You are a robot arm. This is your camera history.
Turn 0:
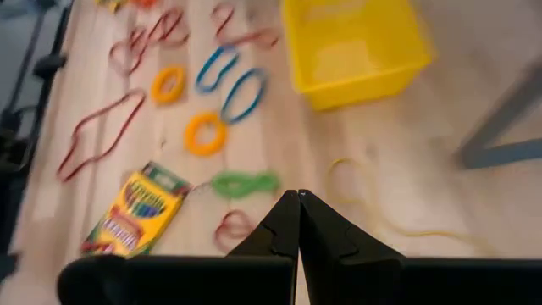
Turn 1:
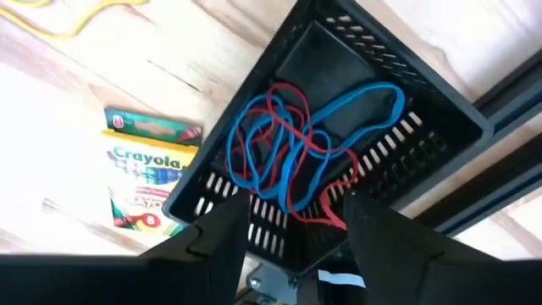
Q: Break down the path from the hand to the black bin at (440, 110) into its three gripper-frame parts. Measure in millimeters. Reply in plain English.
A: To get to the black bin at (440, 110): 85mm to the right, 24mm up and 58mm forward.
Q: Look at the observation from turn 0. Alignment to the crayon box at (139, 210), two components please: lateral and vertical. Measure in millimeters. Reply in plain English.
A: 148mm to the left and 99mm down in the gripper frame.
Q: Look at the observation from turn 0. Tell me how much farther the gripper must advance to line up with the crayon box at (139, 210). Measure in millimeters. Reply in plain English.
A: 150mm.
